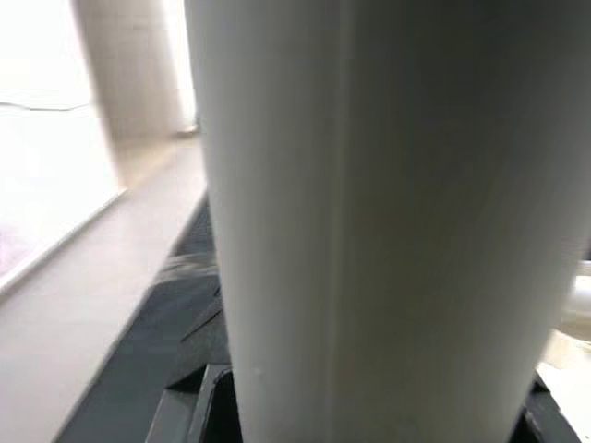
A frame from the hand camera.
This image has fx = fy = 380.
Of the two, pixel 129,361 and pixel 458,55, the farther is pixel 129,361.
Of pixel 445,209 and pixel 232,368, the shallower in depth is pixel 445,209.
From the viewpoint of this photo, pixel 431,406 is 5.6 cm away.
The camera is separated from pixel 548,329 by 5.5 cm.
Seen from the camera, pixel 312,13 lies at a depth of 3.7 cm.
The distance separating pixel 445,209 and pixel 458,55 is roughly 1.6 cm.
